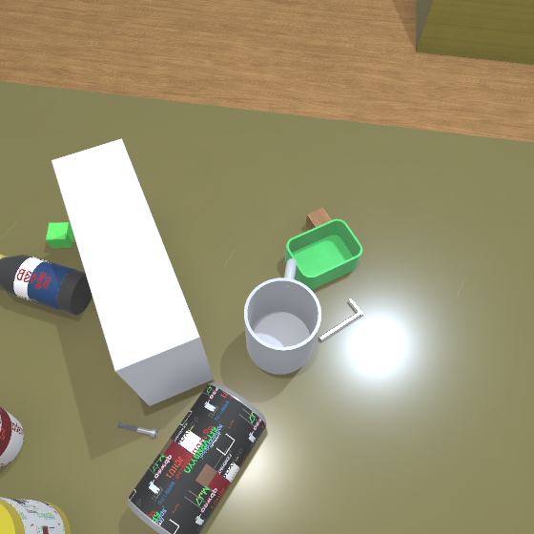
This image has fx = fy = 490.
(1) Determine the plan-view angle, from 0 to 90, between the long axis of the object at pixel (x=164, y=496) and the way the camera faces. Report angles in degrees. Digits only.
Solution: 32
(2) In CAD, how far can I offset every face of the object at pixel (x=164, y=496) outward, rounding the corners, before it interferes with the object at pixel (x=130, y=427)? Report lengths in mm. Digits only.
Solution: 26
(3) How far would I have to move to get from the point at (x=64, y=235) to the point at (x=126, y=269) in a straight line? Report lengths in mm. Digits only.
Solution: 182
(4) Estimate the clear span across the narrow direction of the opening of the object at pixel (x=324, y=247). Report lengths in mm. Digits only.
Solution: 48
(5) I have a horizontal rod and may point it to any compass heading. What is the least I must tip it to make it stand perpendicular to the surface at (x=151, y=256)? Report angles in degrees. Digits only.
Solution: 90
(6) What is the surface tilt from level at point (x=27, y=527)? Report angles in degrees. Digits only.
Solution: 90
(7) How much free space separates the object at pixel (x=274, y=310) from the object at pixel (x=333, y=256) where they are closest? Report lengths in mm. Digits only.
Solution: 6
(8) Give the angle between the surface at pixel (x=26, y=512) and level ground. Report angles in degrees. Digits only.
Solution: 90
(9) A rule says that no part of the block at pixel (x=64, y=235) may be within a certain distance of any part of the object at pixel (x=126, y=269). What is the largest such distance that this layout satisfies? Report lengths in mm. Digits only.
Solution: 22
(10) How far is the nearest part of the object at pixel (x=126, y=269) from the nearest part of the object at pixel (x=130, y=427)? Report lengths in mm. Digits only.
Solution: 20
